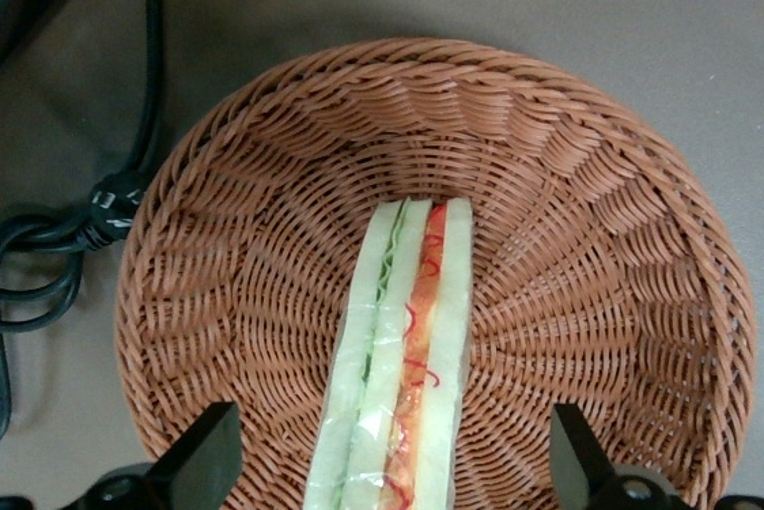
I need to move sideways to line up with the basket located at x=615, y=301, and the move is 10.0 centimeters right.
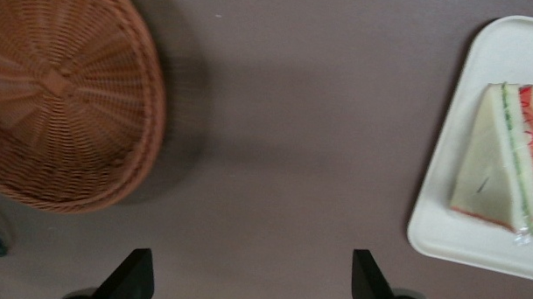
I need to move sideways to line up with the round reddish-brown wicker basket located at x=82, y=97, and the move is 21.1 centimeters left.
